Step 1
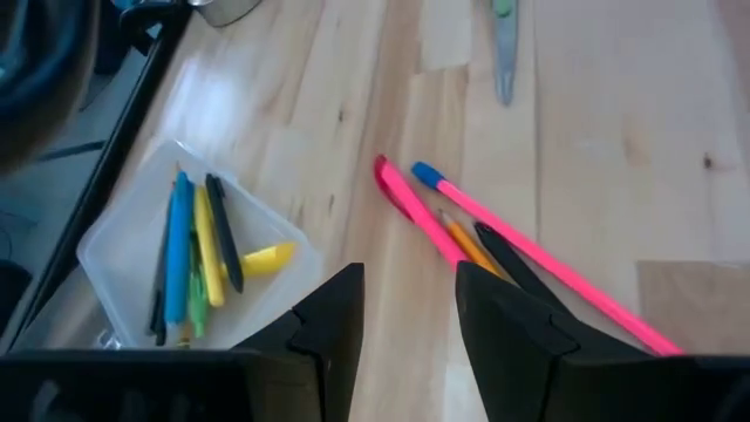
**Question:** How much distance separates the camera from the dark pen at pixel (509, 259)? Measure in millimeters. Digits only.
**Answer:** 197

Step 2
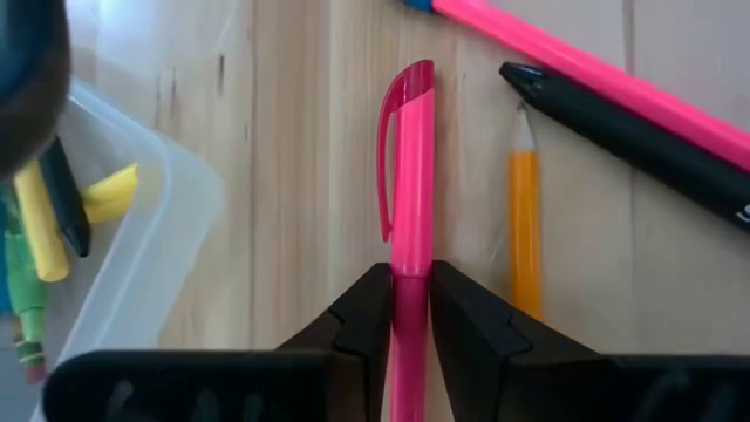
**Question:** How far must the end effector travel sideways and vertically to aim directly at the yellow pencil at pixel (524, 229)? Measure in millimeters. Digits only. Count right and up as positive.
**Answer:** (+28, +18)

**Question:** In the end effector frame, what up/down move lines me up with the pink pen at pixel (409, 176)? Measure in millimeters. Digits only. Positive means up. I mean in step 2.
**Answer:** +30

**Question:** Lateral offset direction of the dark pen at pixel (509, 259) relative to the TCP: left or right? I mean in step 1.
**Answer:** right

